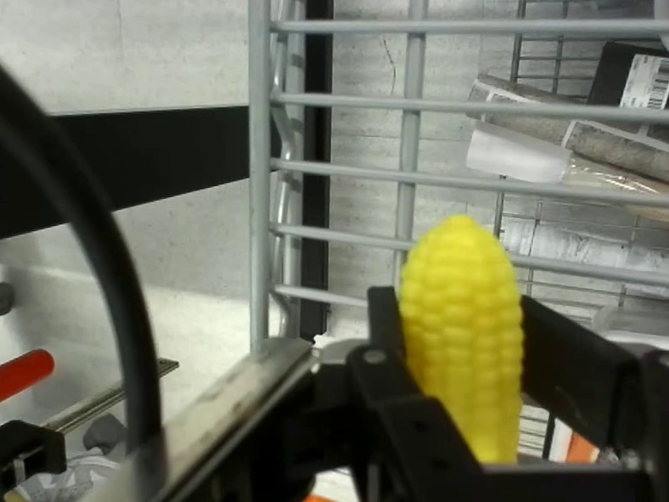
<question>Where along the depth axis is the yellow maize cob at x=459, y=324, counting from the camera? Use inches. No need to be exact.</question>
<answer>The yellow maize cob at x=459, y=324 appears at a camera distance of 6 inches.</answer>
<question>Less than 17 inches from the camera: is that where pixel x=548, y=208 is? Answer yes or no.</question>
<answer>No.</answer>
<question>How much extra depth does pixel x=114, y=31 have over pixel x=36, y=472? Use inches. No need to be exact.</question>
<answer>The difference in camera distance, pixel x=114, y=31 minus pixel x=36, y=472, is 28 inches.</answer>
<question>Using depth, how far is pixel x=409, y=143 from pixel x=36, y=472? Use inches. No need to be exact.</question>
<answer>Pixel x=409, y=143 and pixel x=36, y=472 are 11 inches apart.</answer>
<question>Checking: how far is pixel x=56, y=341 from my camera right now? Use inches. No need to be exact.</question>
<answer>The camera sees pixel x=56, y=341 at a depth of 50 inches.</answer>
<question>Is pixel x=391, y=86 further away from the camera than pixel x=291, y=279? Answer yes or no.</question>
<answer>Yes.</answer>
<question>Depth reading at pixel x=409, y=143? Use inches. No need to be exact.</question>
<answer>The distance from the camera to pixel x=409, y=143 is 7 inches.</answer>
